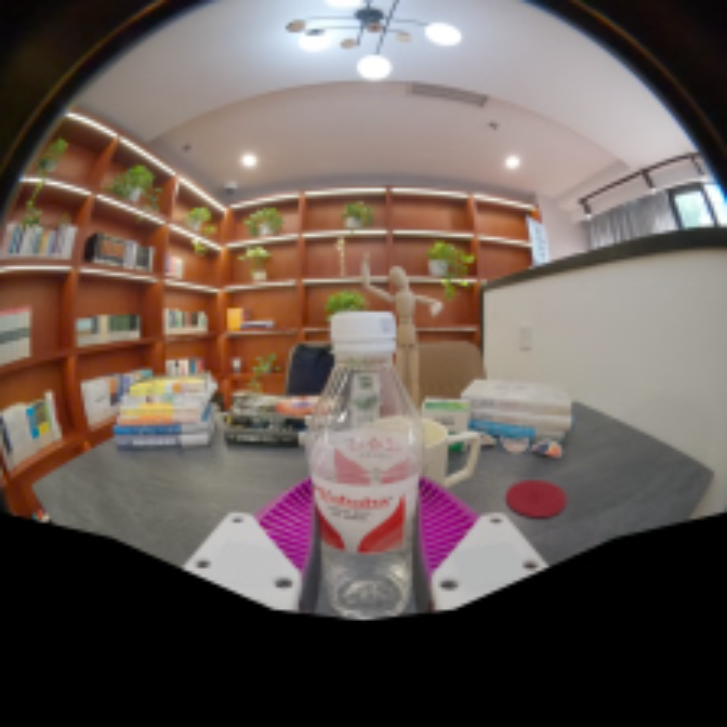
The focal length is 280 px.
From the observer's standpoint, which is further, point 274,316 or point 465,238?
point 274,316

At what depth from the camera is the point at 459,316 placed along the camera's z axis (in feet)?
8.30

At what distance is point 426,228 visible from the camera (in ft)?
8.00

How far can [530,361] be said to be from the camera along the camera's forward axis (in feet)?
3.10

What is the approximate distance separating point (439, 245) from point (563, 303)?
68.10 inches

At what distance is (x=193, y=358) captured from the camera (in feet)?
7.68

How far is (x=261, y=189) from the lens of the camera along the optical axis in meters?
2.31

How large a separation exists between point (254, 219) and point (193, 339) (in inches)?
50.48

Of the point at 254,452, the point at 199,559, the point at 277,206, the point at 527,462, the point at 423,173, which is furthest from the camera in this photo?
the point at 277,206

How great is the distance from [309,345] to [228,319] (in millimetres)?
1788

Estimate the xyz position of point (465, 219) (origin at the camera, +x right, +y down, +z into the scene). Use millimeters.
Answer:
(991, -1405, 2402)

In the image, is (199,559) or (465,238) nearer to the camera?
(199,559)

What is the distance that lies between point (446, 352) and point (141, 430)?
1.08 metres

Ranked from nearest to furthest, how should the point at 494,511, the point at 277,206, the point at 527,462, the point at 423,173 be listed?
the point at 494,511, the point at 527,462, the point at 423,173, the point at 277,206

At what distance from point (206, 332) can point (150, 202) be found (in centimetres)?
138.3

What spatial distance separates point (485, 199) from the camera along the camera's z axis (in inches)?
87.55

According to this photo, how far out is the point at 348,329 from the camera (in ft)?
0.36

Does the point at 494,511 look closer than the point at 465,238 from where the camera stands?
Yes

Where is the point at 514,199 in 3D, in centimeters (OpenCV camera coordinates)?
(152.4, -165.7, 222.7)

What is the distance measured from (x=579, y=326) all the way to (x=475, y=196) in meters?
2.20

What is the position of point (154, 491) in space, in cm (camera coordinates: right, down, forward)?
(-30.3, 18.6, 28.8)

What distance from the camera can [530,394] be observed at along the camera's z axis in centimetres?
49.9

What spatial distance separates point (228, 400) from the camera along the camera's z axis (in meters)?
2.71
